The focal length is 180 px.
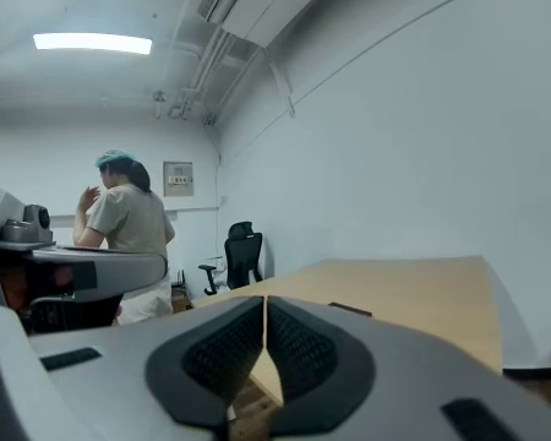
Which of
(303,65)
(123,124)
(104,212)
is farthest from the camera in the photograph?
(123,124)

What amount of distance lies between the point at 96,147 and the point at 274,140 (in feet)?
7.589

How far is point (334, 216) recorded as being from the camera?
1239 mm

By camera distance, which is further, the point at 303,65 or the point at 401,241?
the point at 303,65

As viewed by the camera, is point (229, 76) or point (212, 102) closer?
point (229, 76)

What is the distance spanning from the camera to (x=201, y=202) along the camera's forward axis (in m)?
2.552

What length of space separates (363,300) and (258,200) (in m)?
1.536

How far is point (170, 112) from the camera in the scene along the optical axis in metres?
2.194

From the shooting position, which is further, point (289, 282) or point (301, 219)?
point (301, 219)

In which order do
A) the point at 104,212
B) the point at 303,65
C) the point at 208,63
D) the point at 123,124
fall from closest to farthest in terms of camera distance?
the point at 104,212
the point at 303,65
the point at 208,63
the point at 123,124

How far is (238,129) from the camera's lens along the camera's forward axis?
215.8 centimetres

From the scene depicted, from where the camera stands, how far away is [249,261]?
5.659ft

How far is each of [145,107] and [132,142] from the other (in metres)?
0.580

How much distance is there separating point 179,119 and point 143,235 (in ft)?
8.198

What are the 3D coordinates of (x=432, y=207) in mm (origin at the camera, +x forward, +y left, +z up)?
(761, -772, 49)

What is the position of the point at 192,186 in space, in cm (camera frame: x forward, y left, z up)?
(248.7, 119.1, 47.6)

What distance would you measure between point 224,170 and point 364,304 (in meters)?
2.489

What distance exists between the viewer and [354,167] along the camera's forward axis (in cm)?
107.3

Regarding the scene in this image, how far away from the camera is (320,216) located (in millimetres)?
1338

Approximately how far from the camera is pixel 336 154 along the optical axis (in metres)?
1.162

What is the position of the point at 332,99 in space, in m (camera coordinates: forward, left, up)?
(1.105, -0.404, 0.826)

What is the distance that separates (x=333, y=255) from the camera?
1278mm

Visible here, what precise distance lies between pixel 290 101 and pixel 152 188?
6.599 feet
